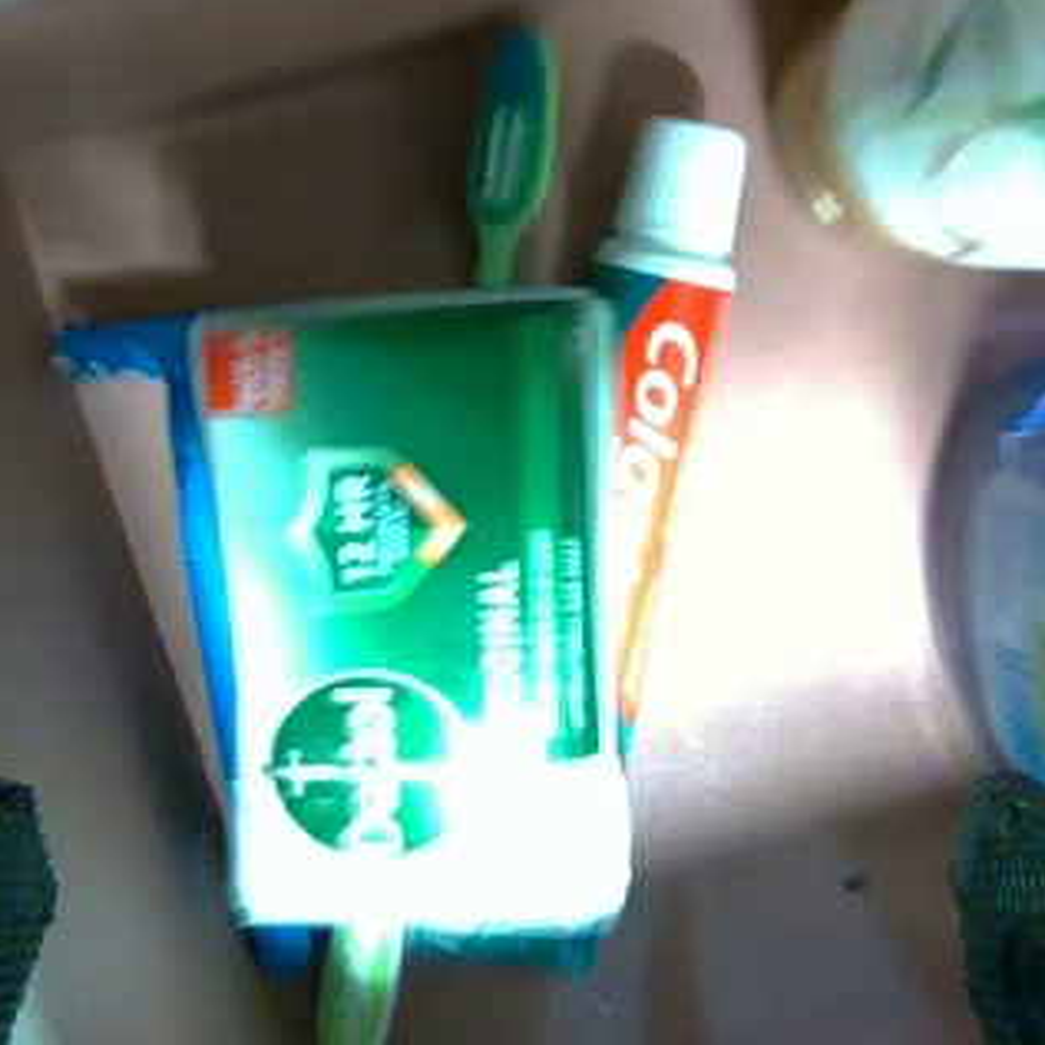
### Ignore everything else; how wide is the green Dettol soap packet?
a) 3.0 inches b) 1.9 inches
b

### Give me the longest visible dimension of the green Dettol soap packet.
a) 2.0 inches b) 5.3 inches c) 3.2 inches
c

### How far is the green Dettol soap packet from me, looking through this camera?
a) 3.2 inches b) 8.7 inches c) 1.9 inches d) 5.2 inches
d

